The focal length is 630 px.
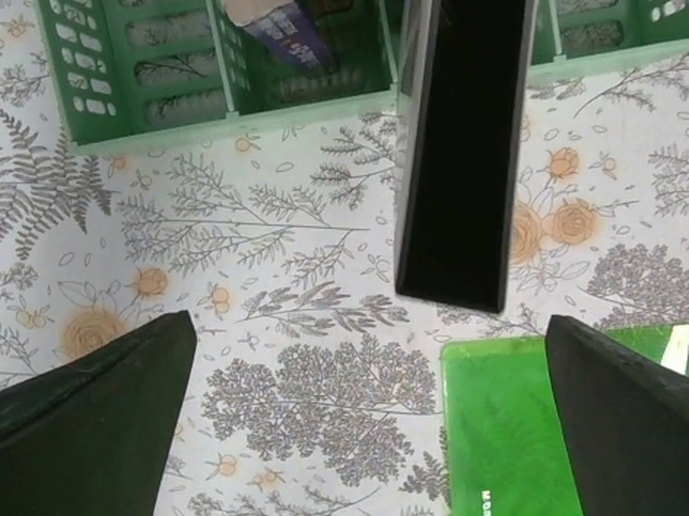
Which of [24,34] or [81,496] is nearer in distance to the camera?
[81,496]

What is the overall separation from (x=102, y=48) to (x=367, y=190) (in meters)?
0.177

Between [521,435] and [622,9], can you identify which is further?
[521,435]

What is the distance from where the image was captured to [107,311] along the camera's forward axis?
416 millimetres

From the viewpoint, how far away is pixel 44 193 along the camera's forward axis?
1.324ft

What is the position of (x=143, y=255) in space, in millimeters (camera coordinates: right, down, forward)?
(-128, -2, 409)

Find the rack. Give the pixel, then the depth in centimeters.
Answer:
[120, 25], 38.0 centimeters

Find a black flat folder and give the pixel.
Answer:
[470, 98]

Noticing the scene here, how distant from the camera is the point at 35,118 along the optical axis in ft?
1.298

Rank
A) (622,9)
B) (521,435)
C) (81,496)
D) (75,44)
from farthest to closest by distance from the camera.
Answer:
(521,435)
(622,9)
(75,44)
(81,496)

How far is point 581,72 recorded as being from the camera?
34.8 centimetres

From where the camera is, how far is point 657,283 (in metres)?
0.404

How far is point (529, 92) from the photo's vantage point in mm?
386

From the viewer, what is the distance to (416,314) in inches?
16.20

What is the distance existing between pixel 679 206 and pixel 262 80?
27.7cm

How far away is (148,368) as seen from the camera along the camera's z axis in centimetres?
12.3

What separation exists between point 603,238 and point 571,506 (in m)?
0.190

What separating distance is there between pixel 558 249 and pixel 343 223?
14.0 centimetres

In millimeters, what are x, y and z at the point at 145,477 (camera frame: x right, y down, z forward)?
(-38, 42, 123)
